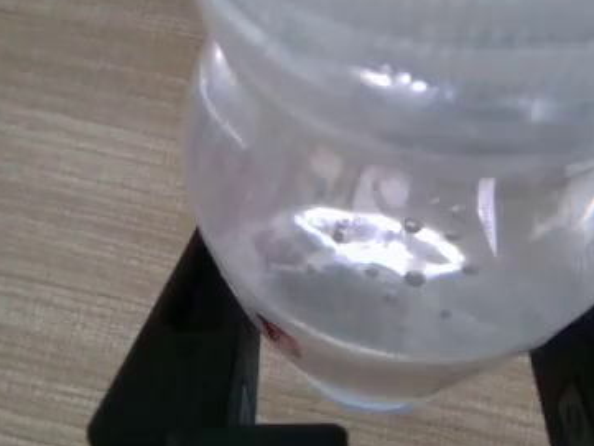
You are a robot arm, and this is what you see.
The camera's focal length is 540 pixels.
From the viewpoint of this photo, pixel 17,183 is 24.0 cm away.
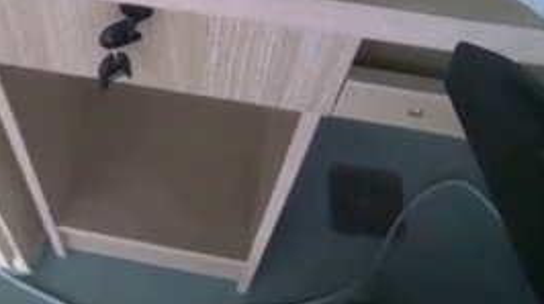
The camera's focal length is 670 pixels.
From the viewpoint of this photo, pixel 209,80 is 46.5 cm away.
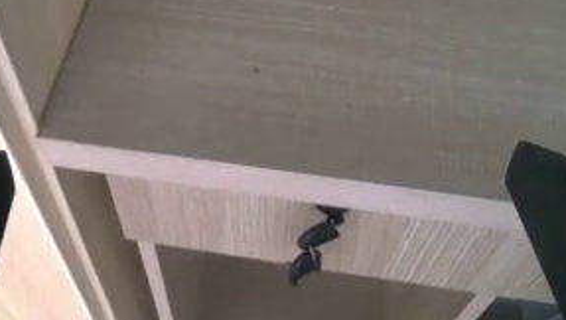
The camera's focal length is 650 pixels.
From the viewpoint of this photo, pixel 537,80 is 39.0 cm away.
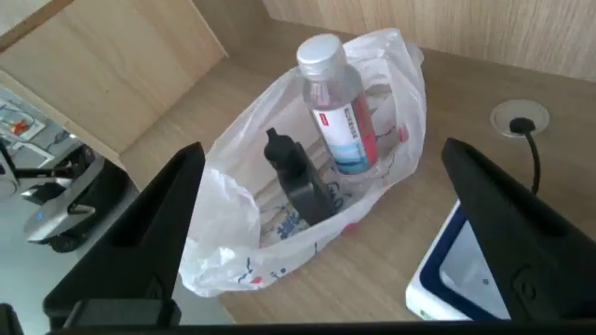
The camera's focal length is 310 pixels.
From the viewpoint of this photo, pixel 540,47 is 37.8 cm away.
